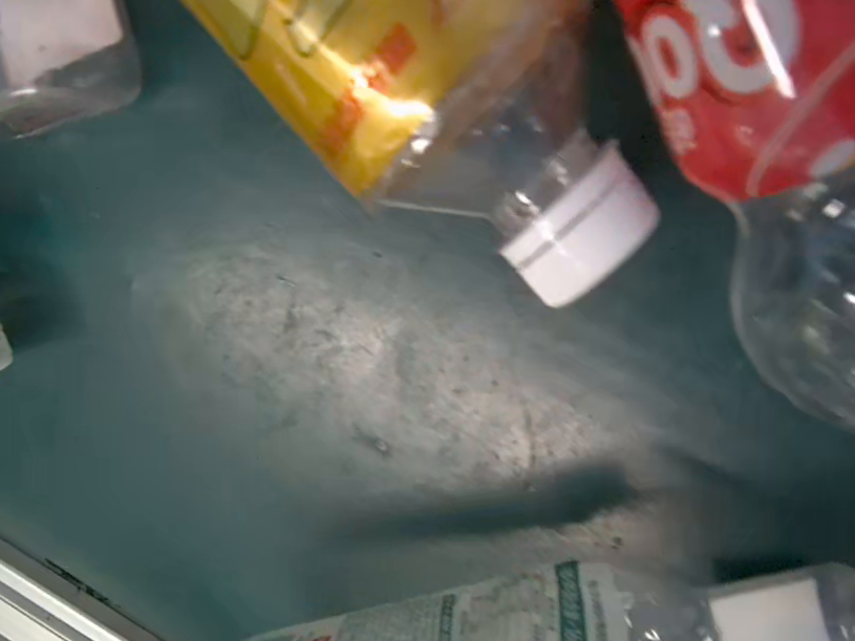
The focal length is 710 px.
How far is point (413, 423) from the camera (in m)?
0.222
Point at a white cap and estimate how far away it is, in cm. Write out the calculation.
Location: (595, 223)
Edges: (556, 199), (620, 265)
Size in the image = sqrt((620 - 556)**2 + (265 - 199)**2) = 92 px
True size ~ 1.8 cm
Distance = focal length * true size / size in the image = 710 * 1.8 / 92 = 13.9 cm
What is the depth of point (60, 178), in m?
0.233
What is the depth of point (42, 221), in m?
0.241
